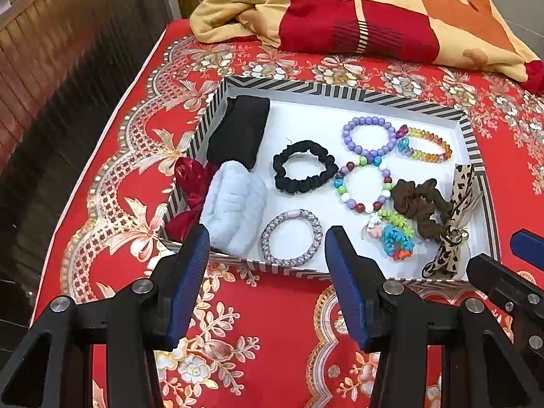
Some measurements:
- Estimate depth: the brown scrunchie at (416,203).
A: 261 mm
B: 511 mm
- A: 261 mm
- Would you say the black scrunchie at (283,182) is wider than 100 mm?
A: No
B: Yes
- A: No
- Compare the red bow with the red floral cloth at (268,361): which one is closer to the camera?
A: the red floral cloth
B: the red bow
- A: the red floral cloth
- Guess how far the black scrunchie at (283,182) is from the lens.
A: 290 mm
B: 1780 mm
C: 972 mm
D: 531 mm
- A: 290 mm
